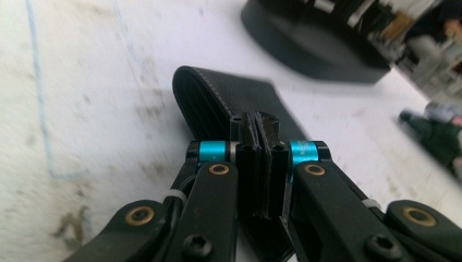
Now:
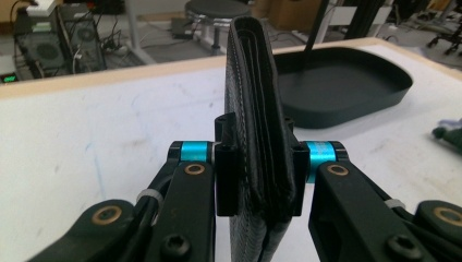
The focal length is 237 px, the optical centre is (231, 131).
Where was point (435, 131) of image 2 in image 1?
[402, 114]
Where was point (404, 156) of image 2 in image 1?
[377, 127]
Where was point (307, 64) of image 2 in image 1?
[303, 19]
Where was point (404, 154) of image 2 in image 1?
[377, 126]
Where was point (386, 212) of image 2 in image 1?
on the gripper
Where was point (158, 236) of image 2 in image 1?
on the gripper
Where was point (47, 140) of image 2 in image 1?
out of view
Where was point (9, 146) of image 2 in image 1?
out of view
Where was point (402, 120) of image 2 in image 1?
[376, 99]
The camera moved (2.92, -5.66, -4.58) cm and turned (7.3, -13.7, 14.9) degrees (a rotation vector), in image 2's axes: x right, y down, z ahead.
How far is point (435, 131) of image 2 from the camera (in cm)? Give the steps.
In image 1: (402, 114)
Lens distortion: small
Without the rotation = (402, 114) rotated by (-7.3, 13.7, -14.9) degrees = (495, 82)
Parallax in x = 495 - 435 = 60 px
Pixels from centre = 495 - 231 = 264 px
Depth = (focal length * move right - pixels from centre * move ahead) / parallax = (237 * 2.92 - 264 * (-4.58)) / 60 = (692.04 - (-1209.12)) / 60 = 1901.16 / 60 = 31.7 cm
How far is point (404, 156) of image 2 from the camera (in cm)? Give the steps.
In image 1: (377, 127)
Lens distortion: small
Without the rotation = (377, 127) rotated by (-7.3, 13.7, -14.9) degrees = (466, 106)
Parallax in x = 466 - 404 = 62 px
Pixels from centre = 466 - 231 = 235 px
Depth = (focal length * move right - pixels from centre * move ahead) / parallax = (237 * 2.92 - 235 * (-4.58)) / 62 = (692.04 - (-1076.3)) / 62 = 1768.34 / 62 = 28.5 cm
